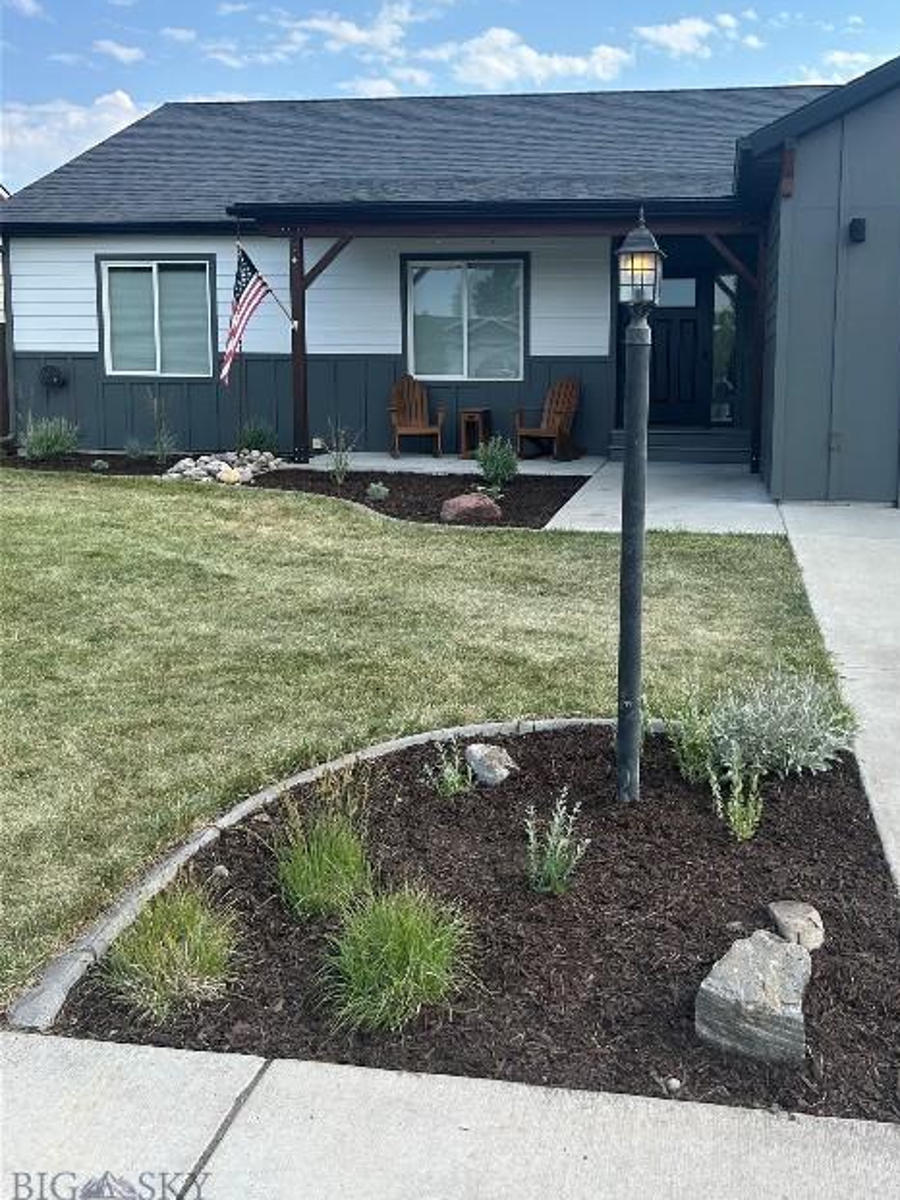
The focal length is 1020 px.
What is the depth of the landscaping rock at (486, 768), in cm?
302.5
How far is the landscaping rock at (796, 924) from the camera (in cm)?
222.2
